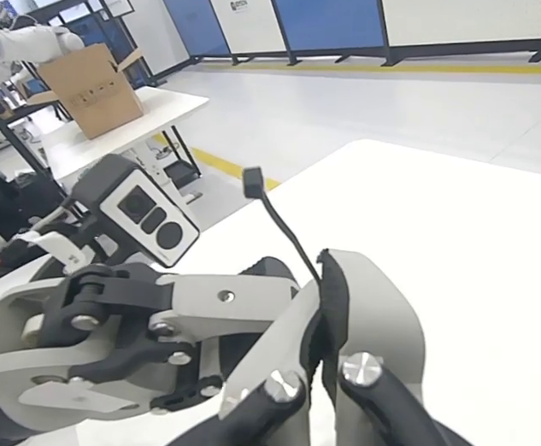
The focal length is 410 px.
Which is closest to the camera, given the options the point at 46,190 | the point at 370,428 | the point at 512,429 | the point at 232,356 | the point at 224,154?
the point at 370,428

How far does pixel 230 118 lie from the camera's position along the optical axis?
328.3 cm

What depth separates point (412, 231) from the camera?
1.489 feet

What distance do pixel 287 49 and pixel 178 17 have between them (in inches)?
79.12

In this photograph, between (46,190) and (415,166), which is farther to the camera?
(46,190)

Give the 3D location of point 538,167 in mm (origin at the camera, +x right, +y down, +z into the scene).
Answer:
(1080, -220, 1435)

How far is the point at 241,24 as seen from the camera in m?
4.386

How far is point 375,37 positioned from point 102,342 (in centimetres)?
334.6

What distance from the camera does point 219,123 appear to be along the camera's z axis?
3.287m

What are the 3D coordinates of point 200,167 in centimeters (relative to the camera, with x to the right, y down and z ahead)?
(-40.8, -33.0, 268.5)

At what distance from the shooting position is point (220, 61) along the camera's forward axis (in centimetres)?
510.6

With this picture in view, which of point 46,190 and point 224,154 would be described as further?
point 224,154

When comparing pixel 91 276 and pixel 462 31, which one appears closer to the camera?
pixel 91 276

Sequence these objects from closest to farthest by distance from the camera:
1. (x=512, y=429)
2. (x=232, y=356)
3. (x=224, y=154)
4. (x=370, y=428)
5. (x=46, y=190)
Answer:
(x=370, y=428), (x=232, y=356), (x=512, y=429), (x=46, y=190), (x=224, y=154)

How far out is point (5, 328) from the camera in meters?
0.175

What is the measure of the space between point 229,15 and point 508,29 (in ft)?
9.873

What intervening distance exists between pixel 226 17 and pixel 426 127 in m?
3.232

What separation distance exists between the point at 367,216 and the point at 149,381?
404 mm

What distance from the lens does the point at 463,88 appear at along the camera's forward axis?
2199 millimetres

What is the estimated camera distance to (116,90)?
5.278ft

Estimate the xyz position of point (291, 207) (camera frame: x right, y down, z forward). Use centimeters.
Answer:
(4.1, -1.8, 60.5)

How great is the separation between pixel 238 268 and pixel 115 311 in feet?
1.210

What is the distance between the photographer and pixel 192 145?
3108mm
